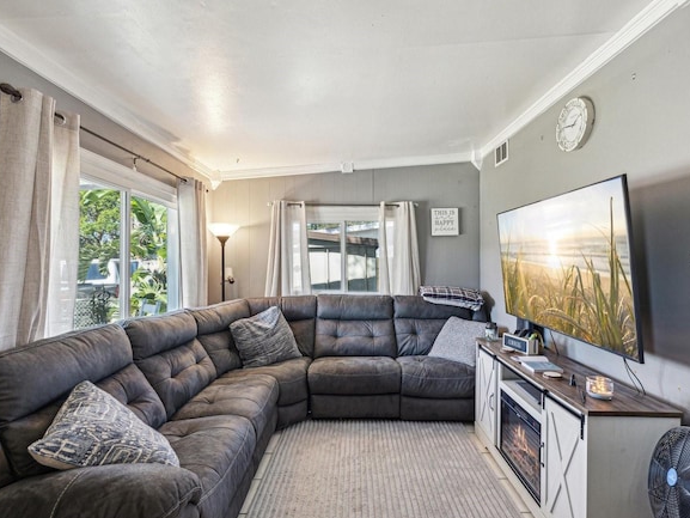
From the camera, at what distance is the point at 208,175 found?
403 centimetres

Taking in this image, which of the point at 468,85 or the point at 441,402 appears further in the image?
the point at 441,402

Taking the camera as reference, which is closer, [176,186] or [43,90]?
[43,90]

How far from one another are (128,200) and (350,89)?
1912 mm

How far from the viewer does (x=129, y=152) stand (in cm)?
263

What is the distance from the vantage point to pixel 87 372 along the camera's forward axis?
1.65 meters

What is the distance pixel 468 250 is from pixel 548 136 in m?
1.65

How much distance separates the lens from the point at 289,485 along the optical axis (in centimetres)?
208

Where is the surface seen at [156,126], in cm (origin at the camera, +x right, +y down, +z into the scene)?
(-152, -107, 278)

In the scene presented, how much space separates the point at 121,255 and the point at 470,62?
9.06 ft

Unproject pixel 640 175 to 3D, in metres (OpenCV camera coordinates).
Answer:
(1.46, -0.42, 1.65)

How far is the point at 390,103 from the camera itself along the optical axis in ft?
8.06

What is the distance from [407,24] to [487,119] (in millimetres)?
1511

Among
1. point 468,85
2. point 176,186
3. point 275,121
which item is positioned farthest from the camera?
point 176,186

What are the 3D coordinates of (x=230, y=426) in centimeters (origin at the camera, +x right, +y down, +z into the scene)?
(-62, 91, 187)

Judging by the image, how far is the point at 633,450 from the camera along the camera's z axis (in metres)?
1.36

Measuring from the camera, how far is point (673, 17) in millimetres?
1440

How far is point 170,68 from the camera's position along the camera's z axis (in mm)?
1965

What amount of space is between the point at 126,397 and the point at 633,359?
96.5 inches

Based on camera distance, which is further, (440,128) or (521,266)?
(440,128)

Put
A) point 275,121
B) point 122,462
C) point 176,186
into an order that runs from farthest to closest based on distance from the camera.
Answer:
point 176,186
point 275,121
point 122,462

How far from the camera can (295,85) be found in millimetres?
2178

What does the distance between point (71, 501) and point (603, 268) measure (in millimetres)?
2262
